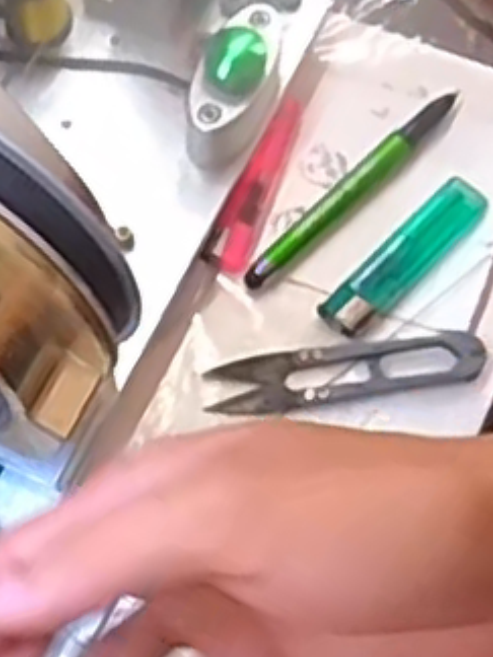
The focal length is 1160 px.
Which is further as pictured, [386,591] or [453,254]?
[453,254]

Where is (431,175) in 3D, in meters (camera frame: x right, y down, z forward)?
(0.072, -0.059, 0.480)

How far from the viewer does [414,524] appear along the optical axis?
0.737ft

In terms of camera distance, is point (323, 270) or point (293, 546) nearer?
point (293, 546)

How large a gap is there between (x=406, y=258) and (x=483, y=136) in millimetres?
66

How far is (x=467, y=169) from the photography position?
480 millimetres

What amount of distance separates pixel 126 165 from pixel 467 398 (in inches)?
6.25

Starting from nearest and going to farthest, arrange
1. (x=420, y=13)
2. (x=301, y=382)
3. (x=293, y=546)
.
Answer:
(x=293, y=546)
(x=301, y=382)
(x=420, y=13)

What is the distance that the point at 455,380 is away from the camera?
0.445 metres

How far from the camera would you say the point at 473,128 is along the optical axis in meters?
0.493

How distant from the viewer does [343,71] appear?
1.675ft

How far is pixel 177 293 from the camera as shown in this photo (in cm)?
45.3

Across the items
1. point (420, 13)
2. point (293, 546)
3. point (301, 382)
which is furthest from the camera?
point (420, 13)

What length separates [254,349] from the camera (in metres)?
0.450

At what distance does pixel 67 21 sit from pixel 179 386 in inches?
6.27

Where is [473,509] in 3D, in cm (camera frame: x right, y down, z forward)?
(4.4, 3.6, 22.8)

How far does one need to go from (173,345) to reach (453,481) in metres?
0.235

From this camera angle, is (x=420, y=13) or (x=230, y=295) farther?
(x=420, y=13)

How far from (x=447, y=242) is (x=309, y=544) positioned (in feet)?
0.871

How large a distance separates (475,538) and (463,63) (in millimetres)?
317

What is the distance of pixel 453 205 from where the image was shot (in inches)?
18.56

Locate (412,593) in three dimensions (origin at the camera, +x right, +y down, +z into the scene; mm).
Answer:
(33, 52, 226)

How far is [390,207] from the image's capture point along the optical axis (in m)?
0.477
